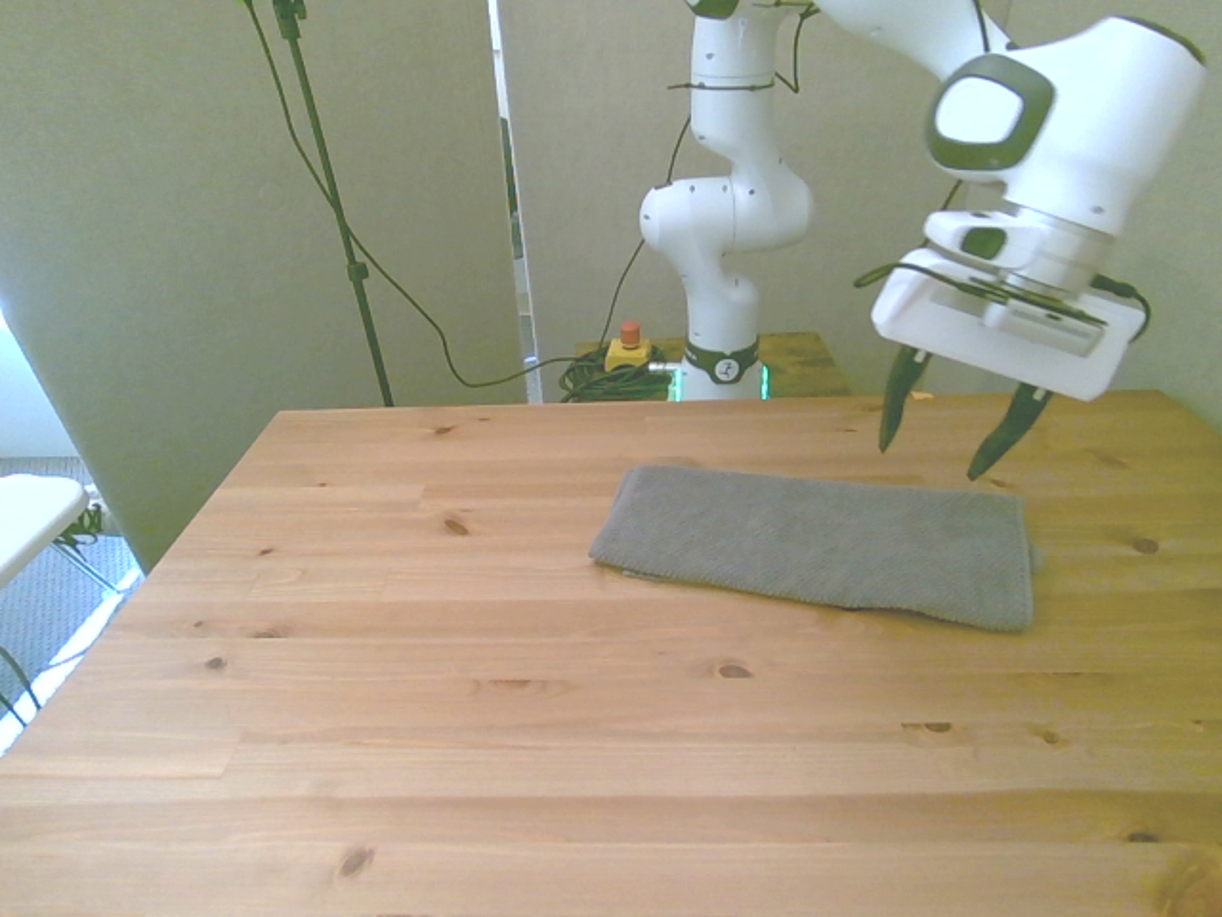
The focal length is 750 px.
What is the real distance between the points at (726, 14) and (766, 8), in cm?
4.6
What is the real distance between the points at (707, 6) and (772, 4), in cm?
7.2
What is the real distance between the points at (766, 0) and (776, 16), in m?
0.036
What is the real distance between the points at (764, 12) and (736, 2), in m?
0.046
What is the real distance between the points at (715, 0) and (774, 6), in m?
0.071
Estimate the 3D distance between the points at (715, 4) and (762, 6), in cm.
5.6
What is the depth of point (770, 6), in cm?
81.9
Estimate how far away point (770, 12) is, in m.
0.829
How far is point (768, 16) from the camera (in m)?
0.837
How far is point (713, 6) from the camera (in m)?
0.808
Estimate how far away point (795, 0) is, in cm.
82.1
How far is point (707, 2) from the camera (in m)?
0.807
